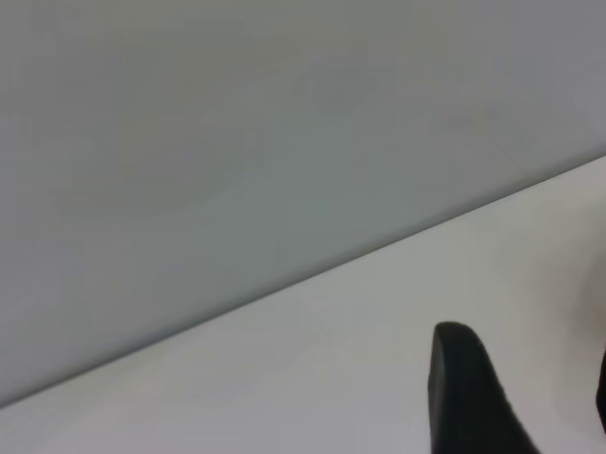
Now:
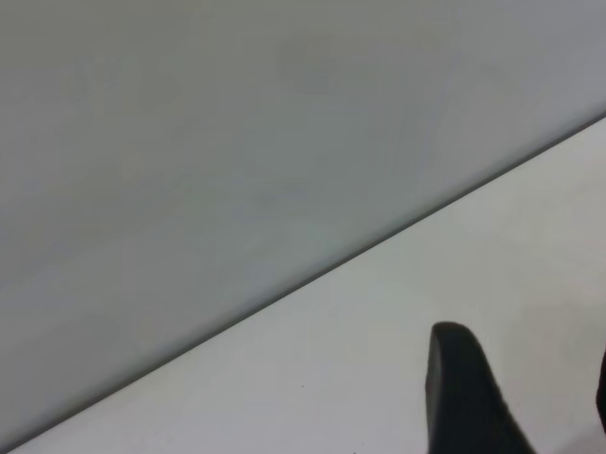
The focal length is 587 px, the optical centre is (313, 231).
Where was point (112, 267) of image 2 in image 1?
[241, 219]
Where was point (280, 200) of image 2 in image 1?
[351, 186]
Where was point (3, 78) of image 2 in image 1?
[196, 99]
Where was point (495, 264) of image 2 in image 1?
[520, 249]
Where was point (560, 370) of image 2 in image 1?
[558, 326]
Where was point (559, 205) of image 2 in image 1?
[581, 209]
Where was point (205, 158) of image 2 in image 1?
[300, 151]
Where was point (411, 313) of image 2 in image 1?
[447, 278]
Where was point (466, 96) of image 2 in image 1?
[493, 120]
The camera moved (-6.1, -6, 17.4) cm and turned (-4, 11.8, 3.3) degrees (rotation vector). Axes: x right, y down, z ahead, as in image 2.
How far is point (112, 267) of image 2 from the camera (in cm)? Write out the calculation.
Same point in image 1: (241, 219)
Lens distortion: small
Without the rotation = (241, 219) rotated by (4, -11.8, -3.3) degrees = (111, 184)
Disparity in y = 184 - 267 = -83 px
Pixels from centre = 184 - 231 = -47 px
Depth = (focal length · move down - pixels from centre · move ahead) / disparity = (587 · (-6) - (-47) · 17.4) / (-83) = (-3522 - (-817.8)) / (-83) = -2704.2 / (-83) = 32.6 cm
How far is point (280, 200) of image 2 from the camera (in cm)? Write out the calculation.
Same point in image 1: (351, 186)
Lens distortion: small
Without the rotation = (351, 186) rotated by (4, -11.8, -3.3) degrees = (225, 145)
Disparity in x = 225 - 280 = -55 px
Pixels from centre = 225 - 313 = -88 px
Depth = (focal length · move right - pixels from centre · move ahead) / disparity = (587 · (-6.1) - (-88) · 17.4) / (-55) = (-3580.7 - (-1531.2)) / (-55) = -2049.5 / (-55) = 37.3 cm
